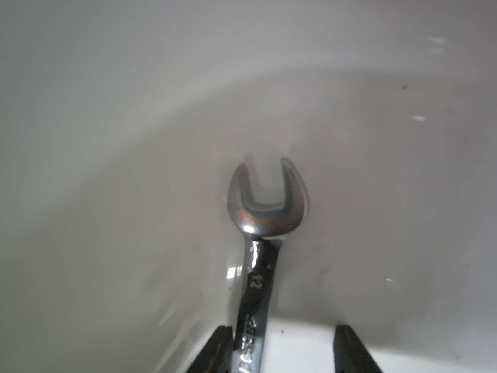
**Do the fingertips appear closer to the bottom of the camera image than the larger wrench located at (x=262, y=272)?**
Yes

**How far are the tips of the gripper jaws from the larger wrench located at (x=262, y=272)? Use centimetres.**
Roughly 2.8 cm

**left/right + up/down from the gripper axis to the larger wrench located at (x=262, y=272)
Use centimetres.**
0.7 cm to the left, then 2.7 cm up

